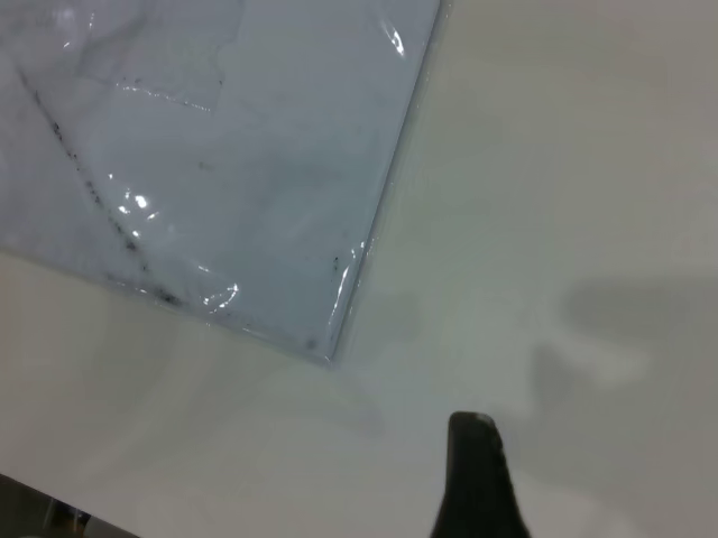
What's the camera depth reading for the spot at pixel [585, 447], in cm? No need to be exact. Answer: Roughly 33 centimeters
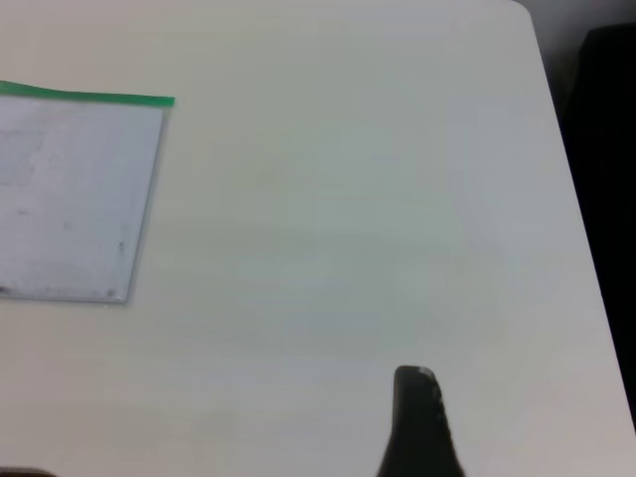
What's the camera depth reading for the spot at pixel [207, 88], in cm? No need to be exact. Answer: Roughly 63 centimeters
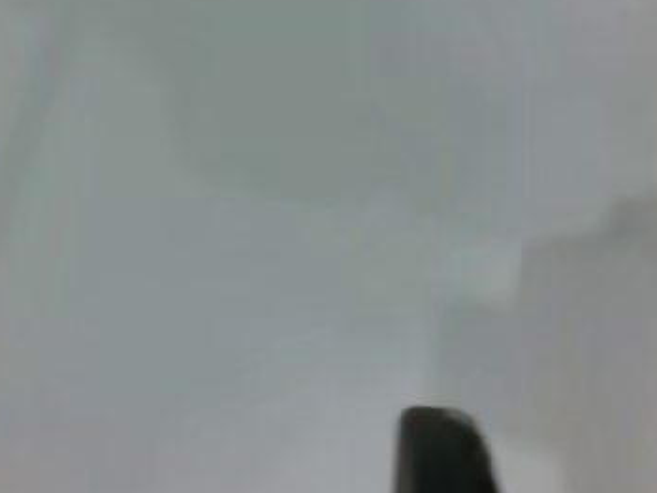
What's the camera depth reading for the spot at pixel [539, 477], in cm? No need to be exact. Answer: Roughly 19 centimeters
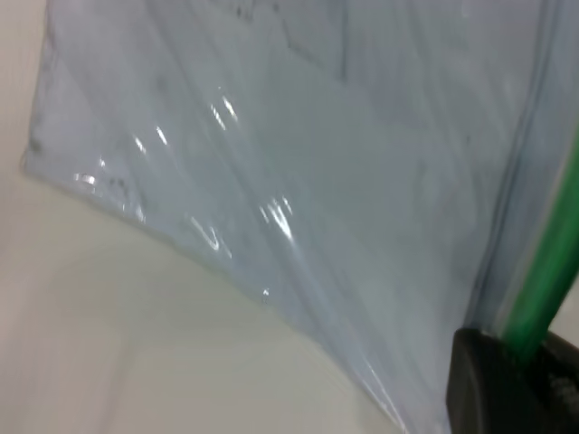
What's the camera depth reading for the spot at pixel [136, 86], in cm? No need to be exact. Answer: Roughly 25 centimeters
